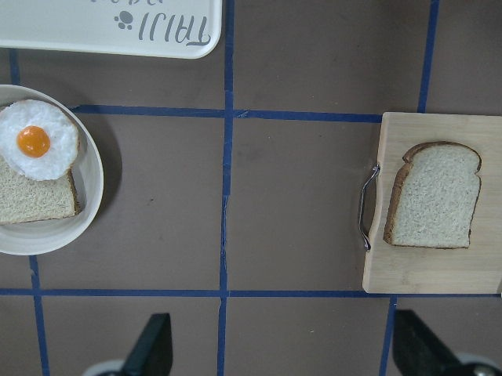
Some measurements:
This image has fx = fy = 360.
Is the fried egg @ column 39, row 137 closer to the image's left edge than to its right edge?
yes
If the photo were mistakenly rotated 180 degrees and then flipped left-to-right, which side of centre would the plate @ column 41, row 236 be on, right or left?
left
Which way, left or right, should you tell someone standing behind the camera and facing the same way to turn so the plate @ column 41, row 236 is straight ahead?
left
